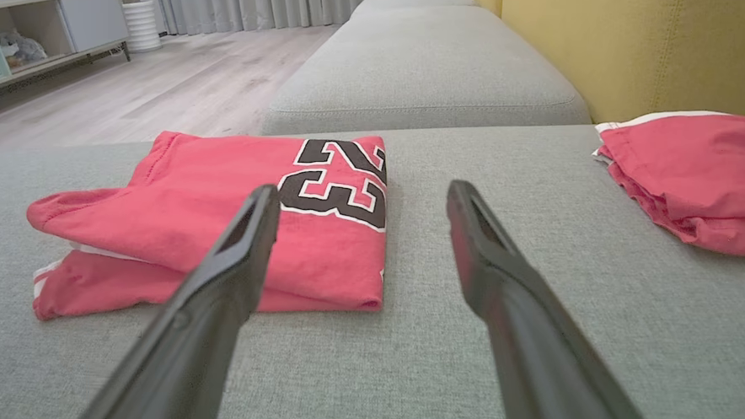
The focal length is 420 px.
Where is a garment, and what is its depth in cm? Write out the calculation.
Position in the image: (142, 228)
Endpoints: (36, 227), (385, 218)
Size in pixels = √((385 - 36)² + (227 - 218)²) = 349 px
Actual size ≈ 21.0 cm
Depth = focal length × actual size / size in pixels = 420 × 21.0 / 349 = 25.3 cm
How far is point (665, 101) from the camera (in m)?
0.548
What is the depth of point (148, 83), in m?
2.266
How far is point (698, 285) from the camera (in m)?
0.228
